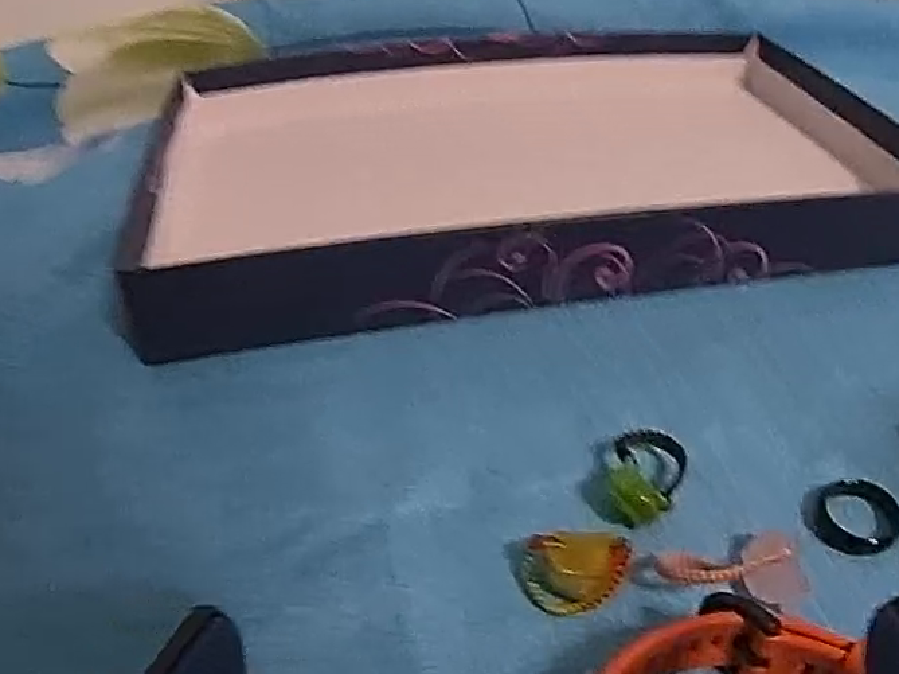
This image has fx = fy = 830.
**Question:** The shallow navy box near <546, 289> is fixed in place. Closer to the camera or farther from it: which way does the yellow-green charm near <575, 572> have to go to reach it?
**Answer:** Farther

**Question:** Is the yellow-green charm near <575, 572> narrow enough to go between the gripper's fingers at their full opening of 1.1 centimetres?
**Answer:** No

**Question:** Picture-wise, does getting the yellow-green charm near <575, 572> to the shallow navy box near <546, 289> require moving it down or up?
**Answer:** Up

